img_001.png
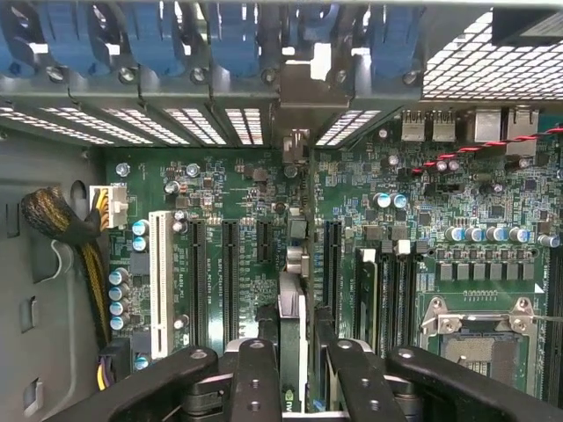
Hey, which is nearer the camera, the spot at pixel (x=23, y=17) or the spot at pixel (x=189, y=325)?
spot at pixel (x=23, y=17)
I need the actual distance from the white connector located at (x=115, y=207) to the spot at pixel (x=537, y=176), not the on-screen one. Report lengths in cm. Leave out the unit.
25.3
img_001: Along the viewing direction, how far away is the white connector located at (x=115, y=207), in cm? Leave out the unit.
18.9
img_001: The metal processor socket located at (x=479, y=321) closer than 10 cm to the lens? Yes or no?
No
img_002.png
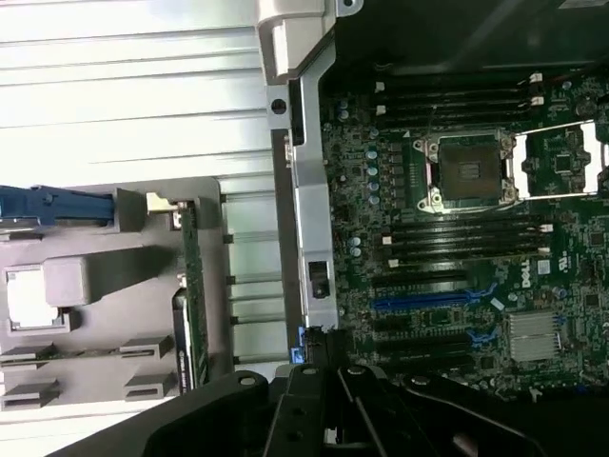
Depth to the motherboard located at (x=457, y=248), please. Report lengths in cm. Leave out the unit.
34.8
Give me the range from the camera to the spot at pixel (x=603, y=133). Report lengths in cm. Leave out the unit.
35.2
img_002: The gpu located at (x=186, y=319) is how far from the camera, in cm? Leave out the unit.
28.2
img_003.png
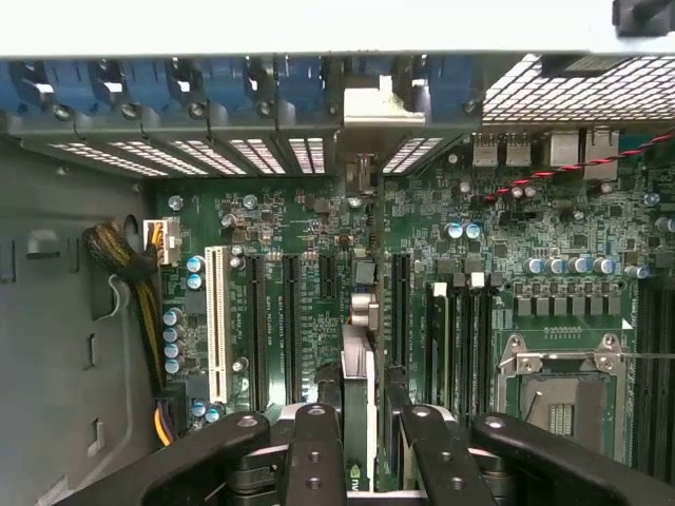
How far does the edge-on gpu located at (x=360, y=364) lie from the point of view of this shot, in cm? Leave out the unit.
13.8
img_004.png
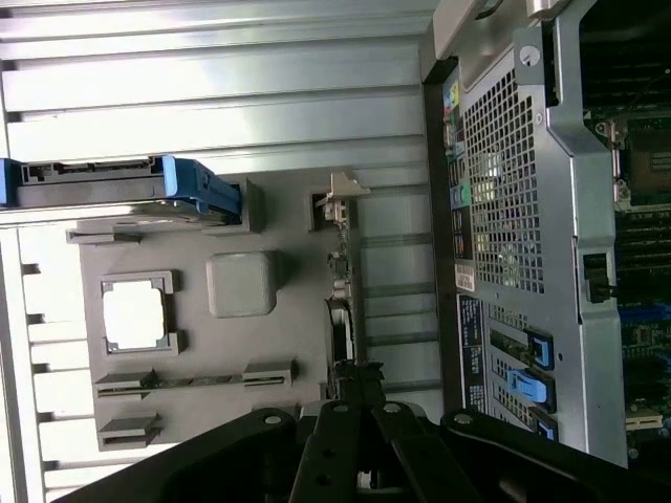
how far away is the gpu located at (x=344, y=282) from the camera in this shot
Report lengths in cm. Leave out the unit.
25.3
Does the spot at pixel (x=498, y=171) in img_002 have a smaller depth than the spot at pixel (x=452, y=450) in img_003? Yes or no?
No
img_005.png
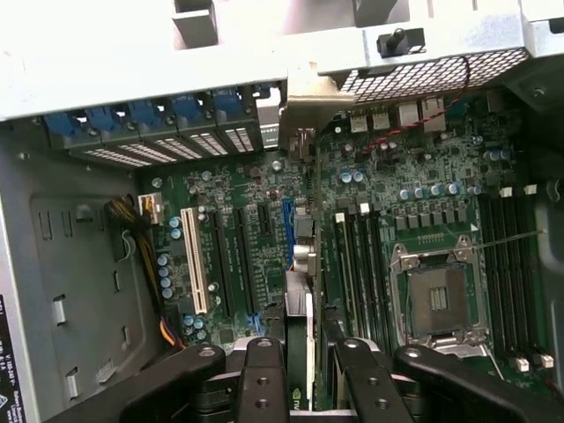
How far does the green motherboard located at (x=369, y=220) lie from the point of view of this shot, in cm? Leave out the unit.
28.5
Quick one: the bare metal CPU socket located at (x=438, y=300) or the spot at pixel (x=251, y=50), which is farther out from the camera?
bare metal CPU socket located at (x=438, y=300)
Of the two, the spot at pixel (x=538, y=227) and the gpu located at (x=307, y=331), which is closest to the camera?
gpu located at (x=307, y=331)
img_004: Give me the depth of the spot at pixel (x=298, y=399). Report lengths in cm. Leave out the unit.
32.7
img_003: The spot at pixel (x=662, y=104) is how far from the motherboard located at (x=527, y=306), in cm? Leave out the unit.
11.3
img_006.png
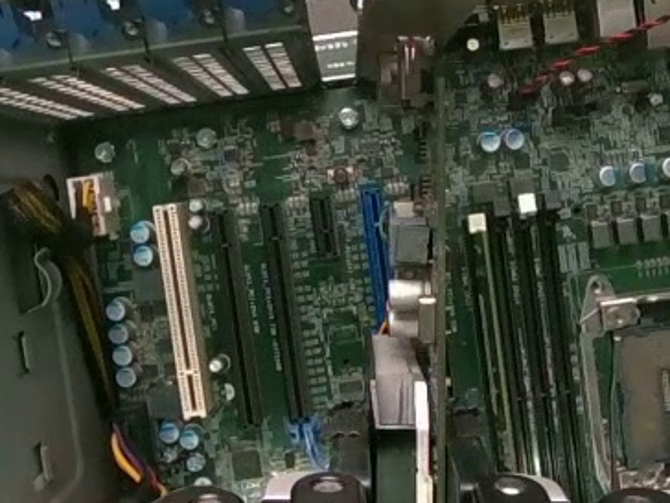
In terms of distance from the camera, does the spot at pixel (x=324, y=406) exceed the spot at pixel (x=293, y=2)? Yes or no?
Yes
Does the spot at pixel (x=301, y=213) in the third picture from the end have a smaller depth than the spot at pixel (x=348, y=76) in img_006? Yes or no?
No
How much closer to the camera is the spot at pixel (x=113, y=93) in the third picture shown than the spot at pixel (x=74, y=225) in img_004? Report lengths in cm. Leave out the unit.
15.3
